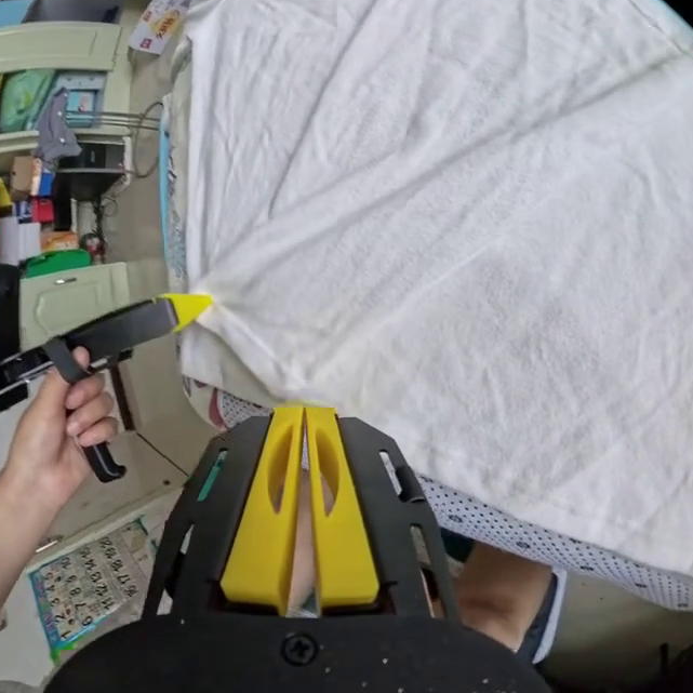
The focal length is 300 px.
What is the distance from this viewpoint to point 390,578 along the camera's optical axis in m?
0.053

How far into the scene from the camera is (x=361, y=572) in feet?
0.177

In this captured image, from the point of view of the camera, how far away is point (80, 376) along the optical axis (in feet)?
0.558

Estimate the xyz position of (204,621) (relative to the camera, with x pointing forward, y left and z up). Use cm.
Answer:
(3.5, 2.4, -4.8)

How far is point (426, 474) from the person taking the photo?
8.38 inches

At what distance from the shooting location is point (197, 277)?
0.278 m

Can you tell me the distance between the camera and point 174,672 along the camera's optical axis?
0.95 inches

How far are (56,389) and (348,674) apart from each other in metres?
0.249

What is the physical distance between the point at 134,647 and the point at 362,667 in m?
0.042

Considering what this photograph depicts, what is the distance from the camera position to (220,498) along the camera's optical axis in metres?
0.067

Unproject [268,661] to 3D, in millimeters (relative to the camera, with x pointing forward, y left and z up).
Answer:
(30, 11, -51)

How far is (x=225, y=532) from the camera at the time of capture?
0.058m

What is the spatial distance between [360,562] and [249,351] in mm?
229

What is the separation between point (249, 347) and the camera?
0.261 metres

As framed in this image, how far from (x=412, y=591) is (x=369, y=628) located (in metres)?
0.016

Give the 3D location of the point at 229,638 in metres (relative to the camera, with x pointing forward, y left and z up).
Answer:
(0.033, 0.019, -0.049)

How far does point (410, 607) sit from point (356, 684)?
0.022 metres
